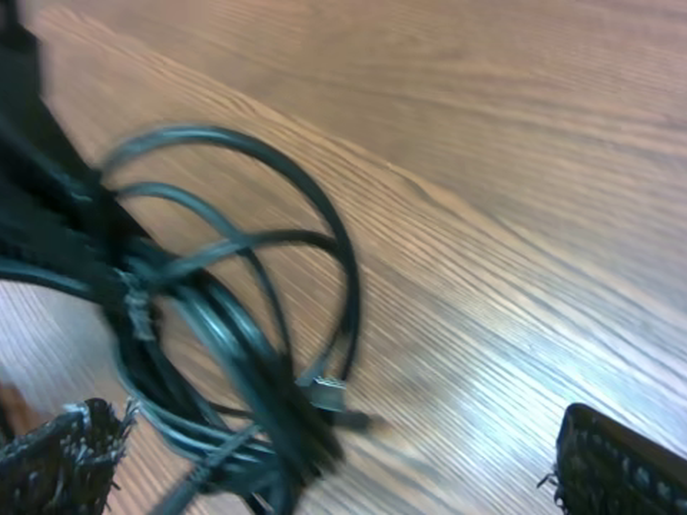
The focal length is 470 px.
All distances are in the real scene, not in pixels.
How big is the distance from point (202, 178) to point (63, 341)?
0.637 ft

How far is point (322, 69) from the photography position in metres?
0.443

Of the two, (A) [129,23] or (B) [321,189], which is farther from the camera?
(A) [129,23]

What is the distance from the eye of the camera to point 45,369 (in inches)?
16.27

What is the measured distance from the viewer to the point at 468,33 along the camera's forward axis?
402 mm

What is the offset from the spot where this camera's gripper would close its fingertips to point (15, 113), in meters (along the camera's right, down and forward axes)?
(-0.092, -0.075, 0.034)

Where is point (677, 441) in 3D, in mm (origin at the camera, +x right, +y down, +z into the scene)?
(179, 98, 247)

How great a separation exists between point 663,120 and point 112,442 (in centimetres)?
37.3

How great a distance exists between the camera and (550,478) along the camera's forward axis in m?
0.259

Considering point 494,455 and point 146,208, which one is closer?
point 494,455

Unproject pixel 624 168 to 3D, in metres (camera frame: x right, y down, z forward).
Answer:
(0.191, -0.061, 0.313)

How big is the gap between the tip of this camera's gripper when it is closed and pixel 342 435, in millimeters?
226

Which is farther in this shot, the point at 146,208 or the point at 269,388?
the point at 146,208

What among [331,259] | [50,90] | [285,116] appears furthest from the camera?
[50,90]

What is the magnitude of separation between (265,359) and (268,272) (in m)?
0.241

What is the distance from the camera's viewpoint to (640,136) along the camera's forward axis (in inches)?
12.51

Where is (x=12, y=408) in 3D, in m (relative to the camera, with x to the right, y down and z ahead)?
(-0.294, 0.134, 0.408)

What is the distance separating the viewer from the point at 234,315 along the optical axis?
0.444 ft

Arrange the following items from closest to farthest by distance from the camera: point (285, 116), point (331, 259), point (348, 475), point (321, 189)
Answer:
1. point (348, 475)
2. point (331, 259)
3. point (321, 189)
4. point (285, 116)

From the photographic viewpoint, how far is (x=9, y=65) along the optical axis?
5.18 inches

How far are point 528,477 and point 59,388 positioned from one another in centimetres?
37.7

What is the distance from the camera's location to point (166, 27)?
56.2 cm

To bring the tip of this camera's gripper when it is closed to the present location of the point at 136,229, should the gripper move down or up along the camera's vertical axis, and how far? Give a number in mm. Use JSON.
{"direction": "up", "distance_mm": 43}

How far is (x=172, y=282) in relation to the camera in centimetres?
13.5

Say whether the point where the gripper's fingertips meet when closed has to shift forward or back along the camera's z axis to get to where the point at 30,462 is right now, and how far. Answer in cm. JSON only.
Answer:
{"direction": "back", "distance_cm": 2.7}

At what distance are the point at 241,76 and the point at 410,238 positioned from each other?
26.9 centimetres

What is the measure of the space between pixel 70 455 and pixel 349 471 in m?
0.246
